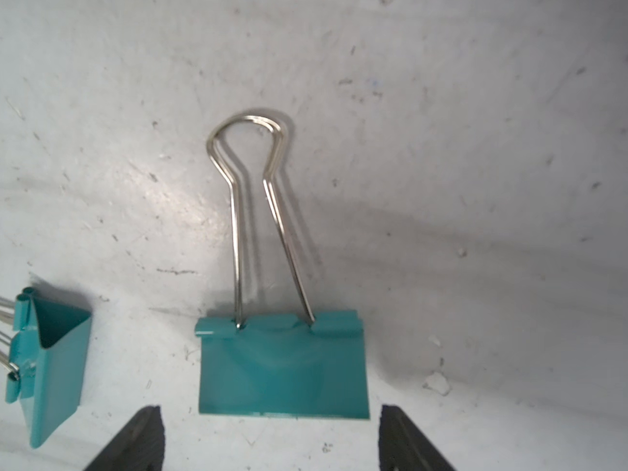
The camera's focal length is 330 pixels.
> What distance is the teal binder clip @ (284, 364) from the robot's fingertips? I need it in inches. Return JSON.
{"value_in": 0.6}
